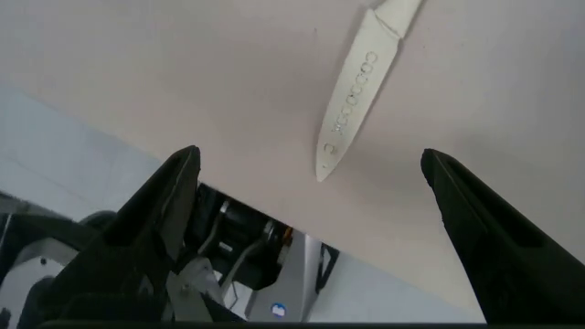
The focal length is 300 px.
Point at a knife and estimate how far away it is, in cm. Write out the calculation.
Pixel: (356, 82)
Edge pixels: (338, 76), (377, 94)
Span in the image = √((377 − 338)² + (94 − 76)²) = 43 px
Real span ≈ 3.2 cm
Depth = focal length × real span ÷ span in the image = 300 × 3.2 ÷ 43 = 22.3 cm
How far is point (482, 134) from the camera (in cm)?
20.9
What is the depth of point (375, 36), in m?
0.210
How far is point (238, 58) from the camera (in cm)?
24.1
